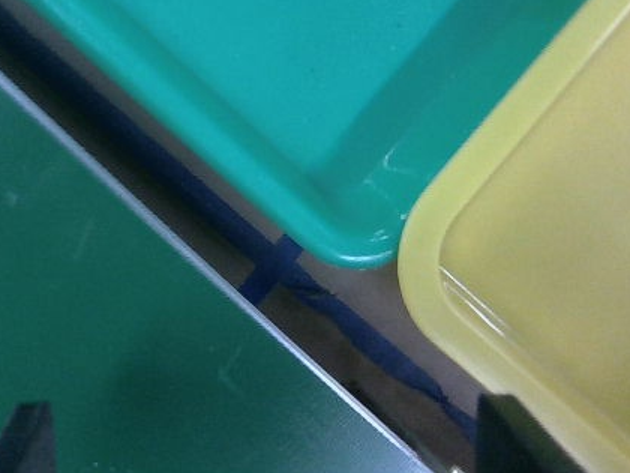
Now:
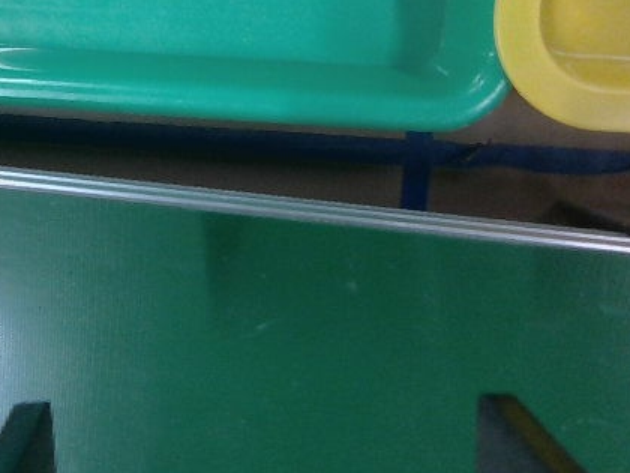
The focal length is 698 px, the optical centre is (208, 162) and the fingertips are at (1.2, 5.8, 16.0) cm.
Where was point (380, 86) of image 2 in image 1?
[288, 181]
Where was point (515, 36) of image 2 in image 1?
[430, 221]
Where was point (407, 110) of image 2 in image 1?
[299, 217]
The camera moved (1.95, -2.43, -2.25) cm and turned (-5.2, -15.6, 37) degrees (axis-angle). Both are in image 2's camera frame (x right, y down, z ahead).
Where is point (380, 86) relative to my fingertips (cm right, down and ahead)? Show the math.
Same point in image 1: (288, 181)
Lens distortion: small
Corrected for the turn = (288, 181) rotated by (5.2, 15.6, -37) degrees = (453, 2)
Shift in y = 2 - 86 = -84 px
Pixels from centre = 2 - 162 = -160 px
Depth = (focal length * move down - pixels from centre * move ahead) / shift = (698 * (-2.43) - (-160) * (-2.25)) / (-84) = (-1696.14 - 360) / (-84) = -2056.14 / (-84) = 24.5 cm
Right of the camera = (x - centre x) * depth / focal length = (380 - 208) * 24.5 / 698 = 6.0 cm
Down from the camera = (y - centre y) * depth / focal length = (86 - 162) * 24.5 / 698 = -2.7 cm
Offset = (right, down, depth) - fingertips = (6.0, -2.7, 24.5) - (1.2, 5.8, 16.0) = (4.8, -8.5, 8.5) cm
Would the fingertips close on that exact spot? no
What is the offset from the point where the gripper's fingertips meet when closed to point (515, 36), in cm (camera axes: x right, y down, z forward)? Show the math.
Same point in image 1: (430, 221)
Lens distortion: small
Corrected for the turn = (430, 221) rotated by (5.2, 15.6, -37) degrees = (621, -66)
Shift in x = 621 - 515 = 106 px
Pixels from centre = 621 - 208 = 413 px
Depth = (focal length * move right - pixels from centre * move ahead) / shift = (698 * 1.95 - 413 * (-2.25)) / 106 = (1361.1 - (-929.25)) / 106 = 2290.35 / 106 = 21.6 cm
Right of the camera = (x - centre x) * depth / focal length = (515 - 208) * 21.6 / 698 = 9.5 cm
Down from the camera = (y - centre y) * depth / focal length = (36 - 162) * 21.6 / 698 = -3.9 cm
Offset = (right, down, depth) - fingertips = (9.5, -3.9, 21.6) - (1.2, 5.8, 16.0) = (8.3, -9.7, 5.6) cm
Would the fingertips close on that exact spot? no
